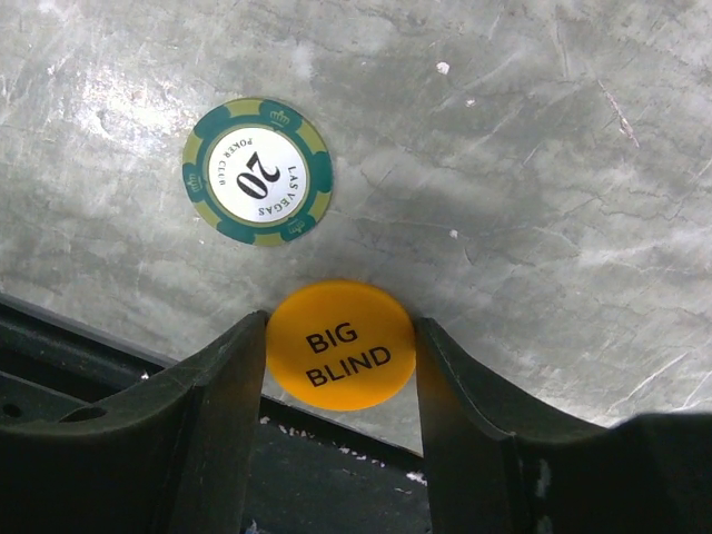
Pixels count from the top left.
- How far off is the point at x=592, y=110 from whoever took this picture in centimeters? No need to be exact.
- About 12 cm.
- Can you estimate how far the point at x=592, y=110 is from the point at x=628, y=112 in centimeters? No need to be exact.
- About 1 cm.
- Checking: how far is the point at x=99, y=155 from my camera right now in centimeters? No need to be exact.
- About 13 cm.
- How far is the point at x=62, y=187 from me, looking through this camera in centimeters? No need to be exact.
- About 13 cm.
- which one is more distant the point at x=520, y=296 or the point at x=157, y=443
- The point at x=520, y=296.
